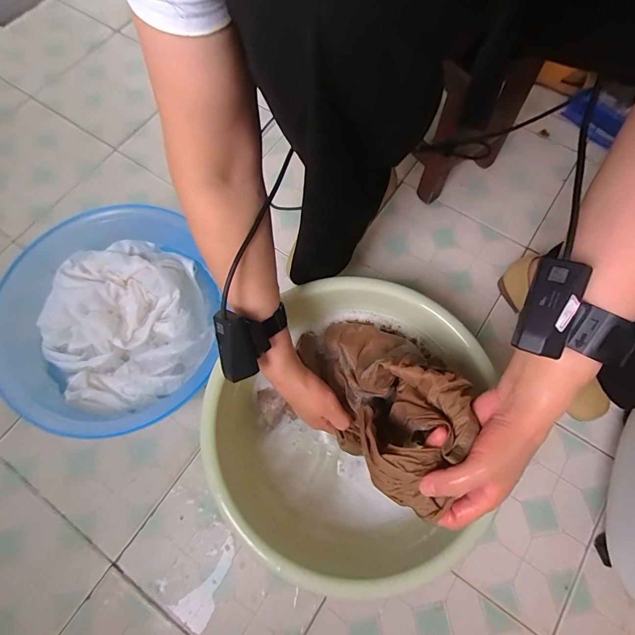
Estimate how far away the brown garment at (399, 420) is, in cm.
43.1
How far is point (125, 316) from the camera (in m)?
0.515
